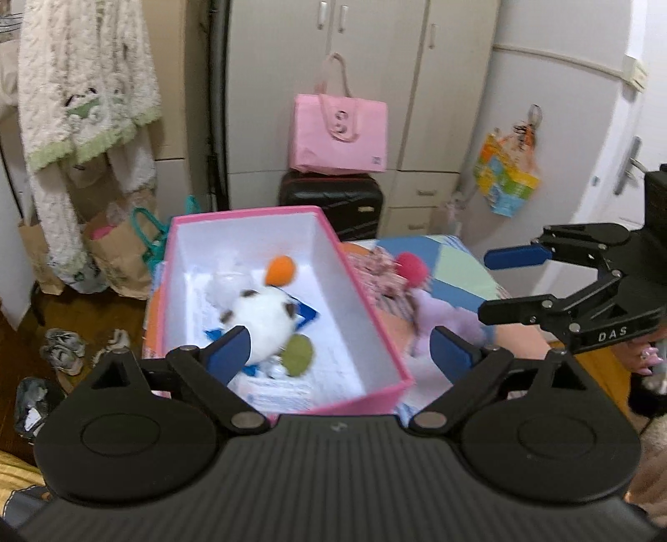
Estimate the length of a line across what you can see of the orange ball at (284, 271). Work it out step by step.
True size ≈ 3.9 cm
Opposite edges: (267, 268), (294, 274)
Apparent size = √((294 - 267)² + (274 - 268)²) = 28 px
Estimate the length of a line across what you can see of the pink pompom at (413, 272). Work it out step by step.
True size ≈ 5.8 cm
Opposite edges: (399, 254), (422, 283)
Apparent size = √((422 - 399)² + (283 - 254)²) = 37 px
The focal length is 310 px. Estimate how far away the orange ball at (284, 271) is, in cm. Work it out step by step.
Distance from the camera = focal length · true size / apparent size = 310 · 3.9 / 28 = 43.2 cm
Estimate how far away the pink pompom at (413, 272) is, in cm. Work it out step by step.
Distance from the camera = focal length · true size / apparent size = 310 · 5.8 / 37 = 48.6 cm
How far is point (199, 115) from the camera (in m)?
1.07
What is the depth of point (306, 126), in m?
0.94
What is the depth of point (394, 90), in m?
1.02
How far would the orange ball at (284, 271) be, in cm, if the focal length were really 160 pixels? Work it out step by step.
Distance from the camera = focal length · true size / apparent size = 160 · 3.9 / 28 = 22.3 cm
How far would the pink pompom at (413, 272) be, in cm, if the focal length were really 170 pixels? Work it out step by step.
Distance from the camera = focal length · true size / apparent size = 170 · 5.8 / 37 = 26.6 cm
